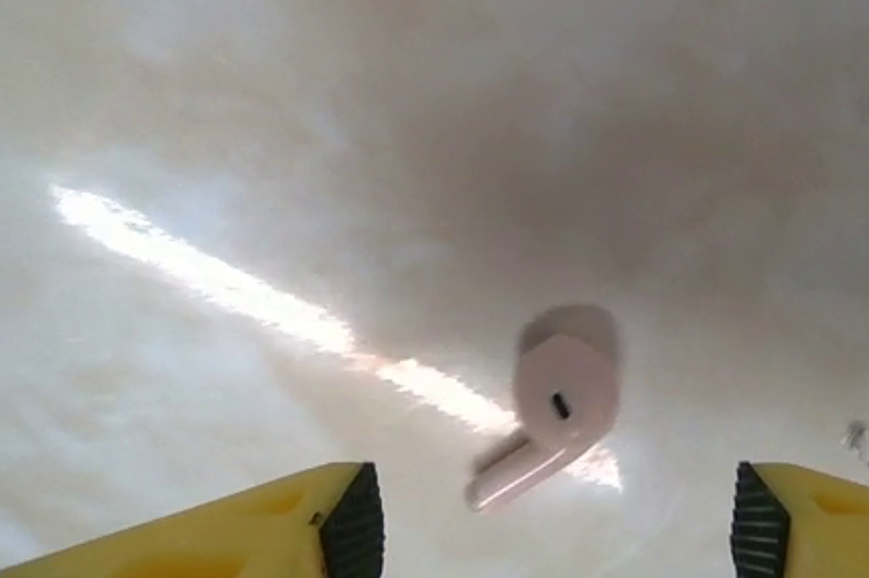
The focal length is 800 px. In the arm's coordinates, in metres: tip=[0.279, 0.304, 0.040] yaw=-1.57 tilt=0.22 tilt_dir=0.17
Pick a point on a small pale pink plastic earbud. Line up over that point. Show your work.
Small pale pink plastic earbud: pixel (565, 380)
Spot straight below the gripper: (565, 388)
Gap right in the image ≈ 0.000 m
Gap up in the image ≈ 0.001 m
Image right, in the arm's axes = (cos(yaw), sin(yaw)) = (cos(-1.57), sin(-1.57)) = (0.001, -1.000)
Image up, in the arm's axes = (-sin(yaw), cos(yaw)) = (1.000, 0.001)
Move = gap right * image right + gap up * image up = 0.000 * (0.001, -1.000) + 0.001 * (1.000, 0.001) = (0.001, 0.000) m
Target = tip + move = (0.279, 0.304) + (0.001, 0.000) = (0.280, 0.304) m
Length of the move = sqrt(0.001^2 + 0.000^2) = 0.001 m
Lined up before moving (within 0.02 m)? 0.001 < 0.02, so yes
